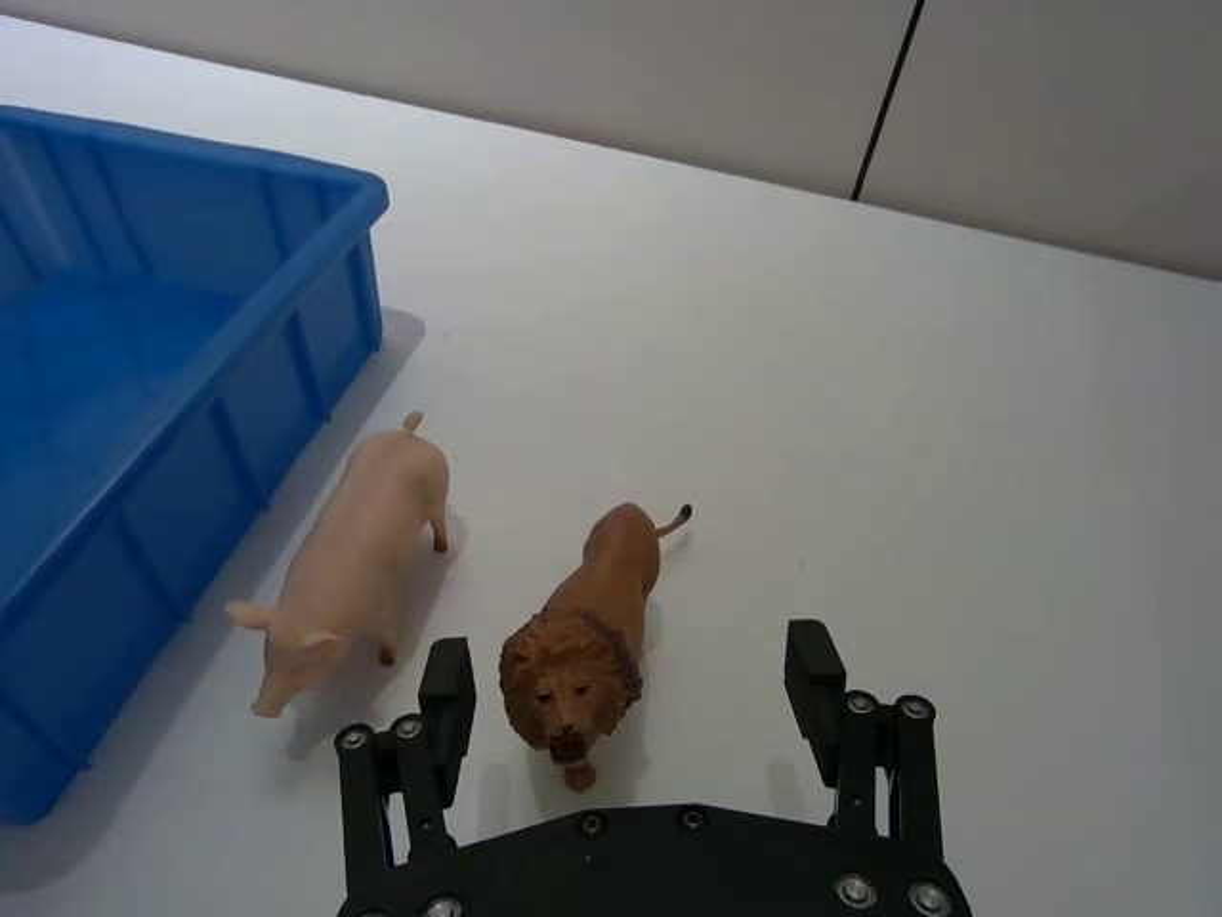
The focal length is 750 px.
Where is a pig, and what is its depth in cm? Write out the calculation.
Position in the image: (340, 593)
Opposite edges: (252, 707), (445, 467)
Size in the image = √((445 - 252)² + (707 - 467)²) = 308 px
Real size ≈ 8.5 cm
Depth = focal length · real size / size in the image = 750 · 8.5 / 308 = 20.7 cm
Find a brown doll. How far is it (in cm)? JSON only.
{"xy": [569, 677], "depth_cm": 17.7}
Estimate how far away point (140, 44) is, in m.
0.538
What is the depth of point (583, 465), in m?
0.298
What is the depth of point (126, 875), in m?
0.188
